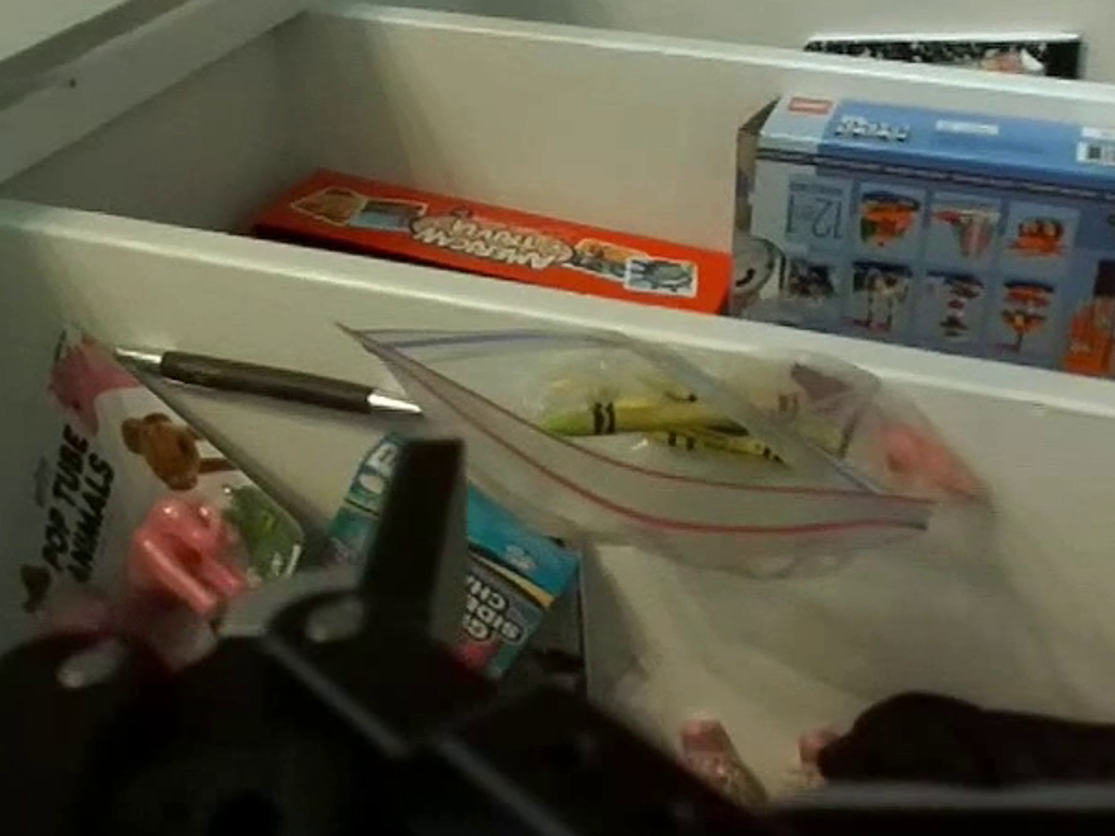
longest extent of the plastic bag at pixel (751, 466) - 19.1 cm
the plastic bag at pixel (751, 466) span across - 7.0 cm
the pen at pixel (215, 373) or the plastic bag at pixel (751, 466) in front - The plastic bag
